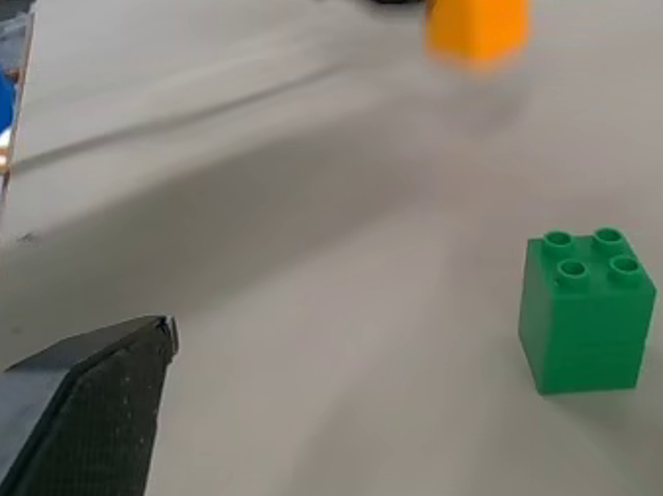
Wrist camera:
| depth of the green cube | 22.0 centimetres |
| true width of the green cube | 4.2 centimetres |
